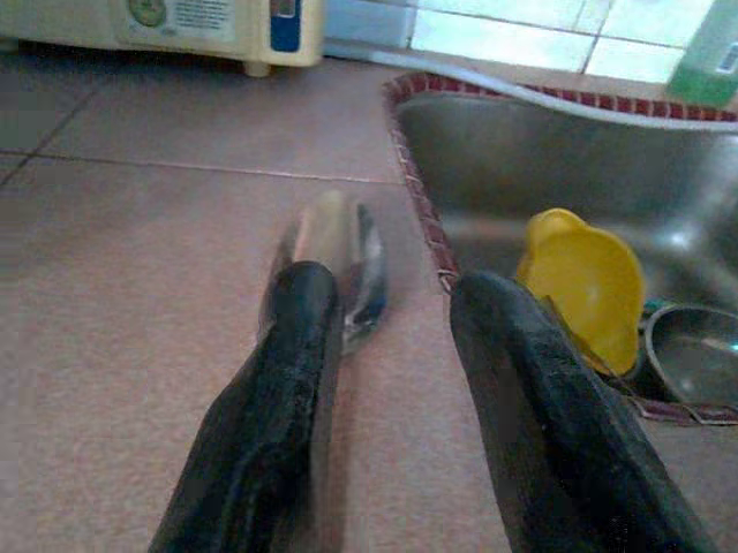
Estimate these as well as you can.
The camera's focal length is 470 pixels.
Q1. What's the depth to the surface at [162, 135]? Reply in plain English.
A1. Seen from the camera, the surface at [162, 135] lies at a depth of 24.4 centimeters.

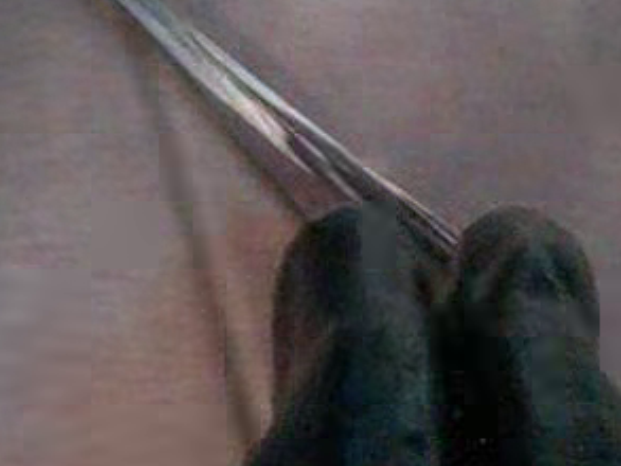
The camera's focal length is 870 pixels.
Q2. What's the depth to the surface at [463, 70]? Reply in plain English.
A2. Seen from the camera, the surface at [463, 70] lies at a depth of 14.2 centimeters.

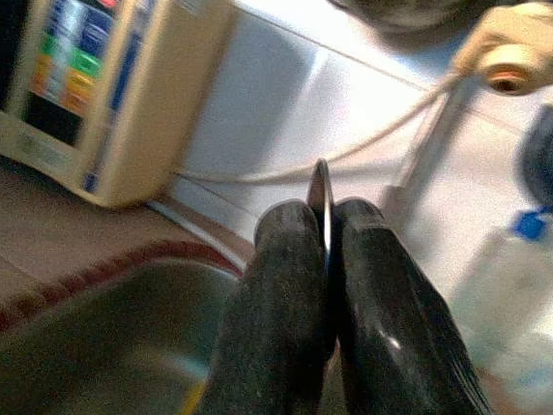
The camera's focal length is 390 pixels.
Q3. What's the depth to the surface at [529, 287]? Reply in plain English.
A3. Seen from the camera, the surface at [529, 287] lies at a depth of 40.4 centimeters.

